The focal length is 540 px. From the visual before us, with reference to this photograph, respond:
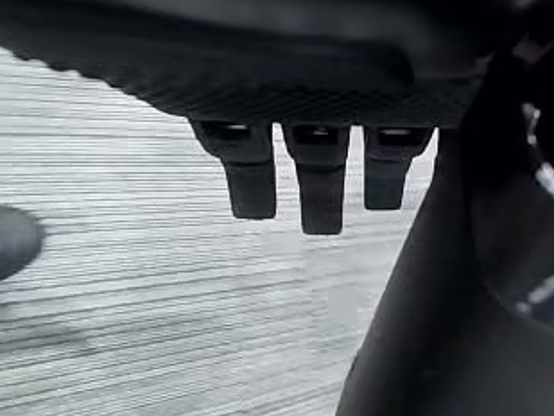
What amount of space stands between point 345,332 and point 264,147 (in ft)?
1.86

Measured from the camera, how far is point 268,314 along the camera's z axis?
642 millimetres

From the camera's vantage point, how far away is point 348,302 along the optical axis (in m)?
0.68

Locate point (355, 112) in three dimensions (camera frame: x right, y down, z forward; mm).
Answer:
(12, -14, 79)

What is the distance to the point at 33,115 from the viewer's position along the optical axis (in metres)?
0.57

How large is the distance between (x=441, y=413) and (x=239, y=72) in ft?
0.15

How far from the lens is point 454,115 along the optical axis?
0.07 m

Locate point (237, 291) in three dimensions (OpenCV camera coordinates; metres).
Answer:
(-0.042, 0.095, 0.631)

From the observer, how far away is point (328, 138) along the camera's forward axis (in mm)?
126

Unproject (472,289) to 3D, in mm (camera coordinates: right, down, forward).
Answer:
(22, 9, 57)

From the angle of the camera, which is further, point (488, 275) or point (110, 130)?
point (110, 130)

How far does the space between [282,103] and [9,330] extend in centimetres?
54.8

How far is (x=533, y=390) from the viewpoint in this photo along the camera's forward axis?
0.06m

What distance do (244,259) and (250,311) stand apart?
0.06 m

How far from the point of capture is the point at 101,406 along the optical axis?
22.63 inches

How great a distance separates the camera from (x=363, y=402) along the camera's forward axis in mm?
73

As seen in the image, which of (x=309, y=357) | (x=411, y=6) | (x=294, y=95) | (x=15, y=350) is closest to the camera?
(x=411, y=6)

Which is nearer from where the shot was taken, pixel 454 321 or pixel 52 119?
pixel 454 321

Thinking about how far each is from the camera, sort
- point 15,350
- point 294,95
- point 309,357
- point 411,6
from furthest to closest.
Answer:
point 309,357 → point 15,350 → point 294,95 → point 411,6

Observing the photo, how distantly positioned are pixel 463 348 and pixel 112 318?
1.854ft

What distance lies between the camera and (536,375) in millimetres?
55

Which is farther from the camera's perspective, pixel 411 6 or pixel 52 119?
pixel 52 119

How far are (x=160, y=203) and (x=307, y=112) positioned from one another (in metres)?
0.54
